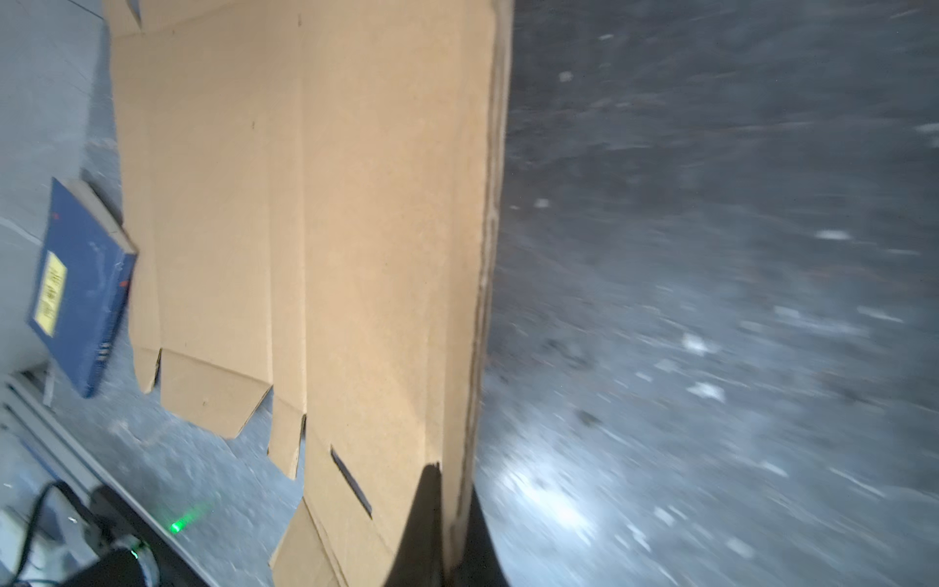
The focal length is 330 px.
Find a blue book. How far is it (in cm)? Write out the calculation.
Position in the image: (89, 253)
Edge pixels: (65, 374), (98, 198)
Size in pixels = √((98 - 65)² + (374 - 198)²) = 179 px
Physical size ≈ 19.2 cm
Depth = focal length × physical size / size in pixels = 330 × 19.2 / 179 = 35.4 cm
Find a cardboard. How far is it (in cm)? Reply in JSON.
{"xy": [275, 278], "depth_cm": 25.0}
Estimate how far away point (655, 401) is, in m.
0.186
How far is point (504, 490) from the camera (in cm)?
21.8
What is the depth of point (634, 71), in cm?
18.0
